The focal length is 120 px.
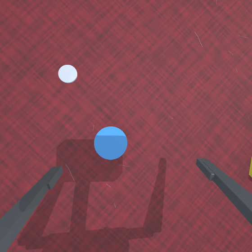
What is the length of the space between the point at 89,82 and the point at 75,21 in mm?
74

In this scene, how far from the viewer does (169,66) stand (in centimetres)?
15.1

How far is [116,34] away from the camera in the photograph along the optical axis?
14.7cm

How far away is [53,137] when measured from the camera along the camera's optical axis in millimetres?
138

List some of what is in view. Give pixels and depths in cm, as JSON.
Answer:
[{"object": "coin", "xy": [67, 73], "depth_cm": 13.9}, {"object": "cap", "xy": [111, 142], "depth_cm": 11.3}]

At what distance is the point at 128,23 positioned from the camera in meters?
0.149

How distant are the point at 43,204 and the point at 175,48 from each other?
0.236m

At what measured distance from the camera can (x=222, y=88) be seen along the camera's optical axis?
0.507 ft

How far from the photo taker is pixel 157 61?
0.491 ft

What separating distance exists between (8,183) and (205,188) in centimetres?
22.4

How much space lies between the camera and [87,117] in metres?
0.141

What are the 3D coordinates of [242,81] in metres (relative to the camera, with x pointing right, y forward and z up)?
(0.148, 0.157, 0.056)

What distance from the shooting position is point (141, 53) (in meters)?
0.149

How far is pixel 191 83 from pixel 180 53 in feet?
0.128

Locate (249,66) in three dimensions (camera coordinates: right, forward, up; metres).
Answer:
(0.158, 0.158, 0.076)
